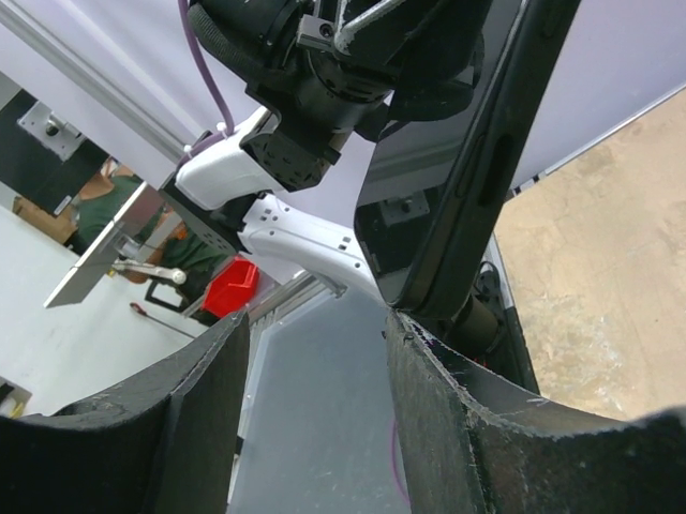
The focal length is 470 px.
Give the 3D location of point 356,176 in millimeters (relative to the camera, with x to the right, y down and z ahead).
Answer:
(20, -129, 746)

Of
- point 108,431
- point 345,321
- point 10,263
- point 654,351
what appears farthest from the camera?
point 10,263

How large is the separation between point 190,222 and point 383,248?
0.429 metres

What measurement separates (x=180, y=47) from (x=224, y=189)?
1.252ft

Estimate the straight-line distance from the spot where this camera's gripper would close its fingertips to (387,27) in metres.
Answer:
0.111

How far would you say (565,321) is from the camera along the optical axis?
488 millimetres

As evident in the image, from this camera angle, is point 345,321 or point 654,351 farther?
point 345,321

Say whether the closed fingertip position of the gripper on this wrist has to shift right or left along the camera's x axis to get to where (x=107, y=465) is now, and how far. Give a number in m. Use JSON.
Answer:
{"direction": "left", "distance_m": 0.017}

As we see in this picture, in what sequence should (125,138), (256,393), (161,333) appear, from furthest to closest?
1. (161,333)
2. (125,138)
3. (256,393)

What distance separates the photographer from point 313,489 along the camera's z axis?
1.943 ft

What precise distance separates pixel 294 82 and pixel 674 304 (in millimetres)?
377

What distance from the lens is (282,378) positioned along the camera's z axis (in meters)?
0.829

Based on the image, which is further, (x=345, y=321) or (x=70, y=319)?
(x=70, y=319)

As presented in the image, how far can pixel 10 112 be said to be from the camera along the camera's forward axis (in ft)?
3.183

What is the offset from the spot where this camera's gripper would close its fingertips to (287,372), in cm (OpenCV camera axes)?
(-9.0, 17.8, 67.9)

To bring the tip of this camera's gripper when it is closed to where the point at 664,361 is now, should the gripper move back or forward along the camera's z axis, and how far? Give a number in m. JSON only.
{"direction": "forward", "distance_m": 0.248}

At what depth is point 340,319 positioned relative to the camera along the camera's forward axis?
0.810 meters

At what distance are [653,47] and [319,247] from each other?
0.492 m

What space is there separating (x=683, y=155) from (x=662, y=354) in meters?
0.241

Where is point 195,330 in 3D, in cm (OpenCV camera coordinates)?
(-101.9, 50.5, 314.2)

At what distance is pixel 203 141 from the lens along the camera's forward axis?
46.1 centimetres

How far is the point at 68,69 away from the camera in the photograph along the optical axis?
63.8cm

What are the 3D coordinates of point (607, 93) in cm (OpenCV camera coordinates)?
(35.2, -21.8, 63.9)

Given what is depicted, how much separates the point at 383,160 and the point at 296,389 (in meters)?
0.656

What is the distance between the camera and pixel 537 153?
0.701 m

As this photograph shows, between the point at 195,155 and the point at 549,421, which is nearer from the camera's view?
the point at 549,421

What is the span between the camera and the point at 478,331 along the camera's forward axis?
50.4 cm
